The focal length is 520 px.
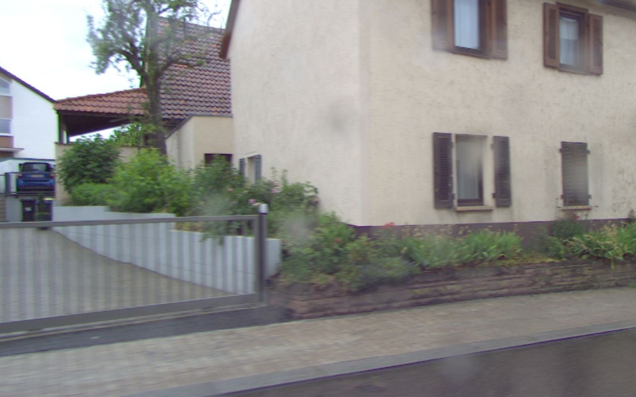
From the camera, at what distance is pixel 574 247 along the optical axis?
367 inches

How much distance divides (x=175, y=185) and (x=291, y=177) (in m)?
2.49

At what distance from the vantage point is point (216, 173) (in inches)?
523

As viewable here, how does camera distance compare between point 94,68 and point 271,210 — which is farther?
point 94,68

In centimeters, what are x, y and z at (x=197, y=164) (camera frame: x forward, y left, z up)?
(1246, 281, 76)

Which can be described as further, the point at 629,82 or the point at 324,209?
the point at 629,82

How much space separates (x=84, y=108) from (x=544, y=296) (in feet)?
54.4

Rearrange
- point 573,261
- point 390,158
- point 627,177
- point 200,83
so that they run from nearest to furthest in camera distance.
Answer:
point 390,158 < point 573,261 < point 627,177 < point 200,83

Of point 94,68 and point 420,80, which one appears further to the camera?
point 94,68

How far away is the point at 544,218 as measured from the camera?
1003cm

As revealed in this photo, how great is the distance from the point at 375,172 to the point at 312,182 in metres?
1.73

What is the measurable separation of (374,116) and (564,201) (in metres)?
4.58

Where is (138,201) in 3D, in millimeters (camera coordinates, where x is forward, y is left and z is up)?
(11756, 3920, -58)

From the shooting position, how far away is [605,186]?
1083 centimetres

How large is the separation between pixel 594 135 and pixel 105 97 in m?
16.3

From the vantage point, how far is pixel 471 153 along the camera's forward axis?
9790 millimetres

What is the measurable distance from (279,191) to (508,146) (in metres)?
4.46

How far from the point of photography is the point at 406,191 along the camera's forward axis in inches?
342

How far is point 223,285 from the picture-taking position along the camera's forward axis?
851cm

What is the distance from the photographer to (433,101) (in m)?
8.99

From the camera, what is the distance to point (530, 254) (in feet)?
29.2

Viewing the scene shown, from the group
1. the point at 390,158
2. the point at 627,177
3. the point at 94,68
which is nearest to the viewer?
the point at 390,158

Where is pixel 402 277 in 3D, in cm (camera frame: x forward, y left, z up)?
(761, -125, -113)
